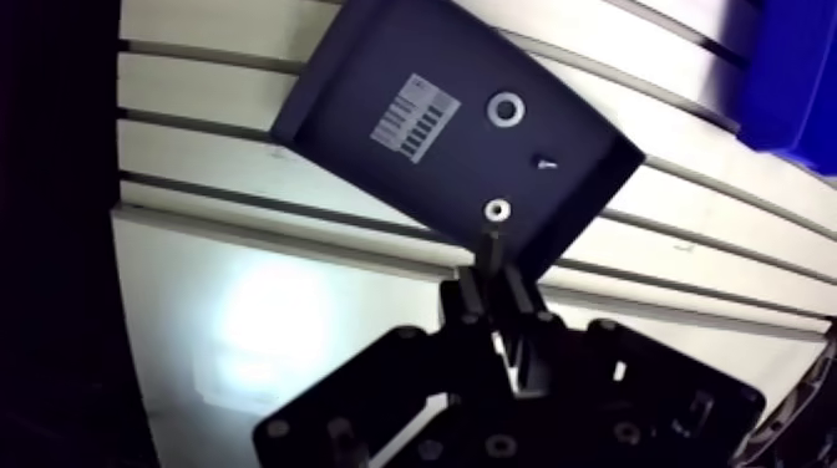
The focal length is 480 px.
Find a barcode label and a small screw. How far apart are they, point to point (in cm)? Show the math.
Barcode label: at (417, 116), depth ≈ 29.3 cm
Small screw: at (547, 159), depth ≈ 30.8 cm
Difference across the image ≈ 9.1 cm
Depth difference = 30.8 − 29.3 = 1.5 cm
Straight-line distance = √(difference across the image² + depth difference²) = √(9.1² + 1.5²) = 9.2 cm
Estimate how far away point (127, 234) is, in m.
0.33
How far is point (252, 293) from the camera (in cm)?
35.9
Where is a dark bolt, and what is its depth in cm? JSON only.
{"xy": [495, 249], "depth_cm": 16.8}
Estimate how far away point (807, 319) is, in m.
0.41
